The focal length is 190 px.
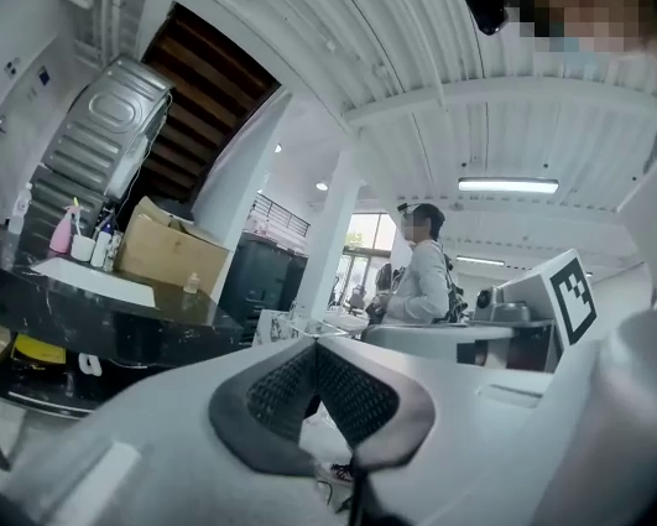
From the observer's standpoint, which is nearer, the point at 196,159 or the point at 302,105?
the point at 302,105

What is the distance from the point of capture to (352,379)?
3.18 inches

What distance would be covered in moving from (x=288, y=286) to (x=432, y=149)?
2341mm

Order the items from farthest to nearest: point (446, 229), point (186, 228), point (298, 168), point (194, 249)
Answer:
point (446, 229) → point (298, 168) → point (186, 228) → point (194, 249)

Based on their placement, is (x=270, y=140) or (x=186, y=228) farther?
(x=270, y=140)

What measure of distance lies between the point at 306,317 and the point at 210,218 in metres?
1.27

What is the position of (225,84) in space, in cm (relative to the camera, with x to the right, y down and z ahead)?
(-98.5, -173.5, 119.5)

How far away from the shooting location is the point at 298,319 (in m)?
1.43

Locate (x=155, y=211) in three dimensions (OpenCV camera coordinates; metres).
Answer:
(-1.192, -0.339, 0.954)

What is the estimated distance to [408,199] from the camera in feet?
10.49

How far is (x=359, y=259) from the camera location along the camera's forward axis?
4.04m

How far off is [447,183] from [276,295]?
279.6 centimetres

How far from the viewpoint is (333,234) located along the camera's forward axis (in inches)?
70.27

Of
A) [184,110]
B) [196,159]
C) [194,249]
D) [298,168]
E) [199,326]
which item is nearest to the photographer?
[199,326]

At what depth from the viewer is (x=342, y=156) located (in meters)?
2.01

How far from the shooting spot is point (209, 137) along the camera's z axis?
160.3 cm

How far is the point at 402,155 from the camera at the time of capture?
2178 millimetres

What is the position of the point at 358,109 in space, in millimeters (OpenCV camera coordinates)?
(341, -1610, 1598)

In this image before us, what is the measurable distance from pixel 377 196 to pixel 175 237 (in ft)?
8.84

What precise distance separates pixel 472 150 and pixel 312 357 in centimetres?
267.7

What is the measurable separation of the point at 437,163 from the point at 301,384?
9.271 feet

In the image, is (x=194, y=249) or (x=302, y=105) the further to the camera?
(x=302, y=105)

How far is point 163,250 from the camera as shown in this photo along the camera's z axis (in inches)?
28.45
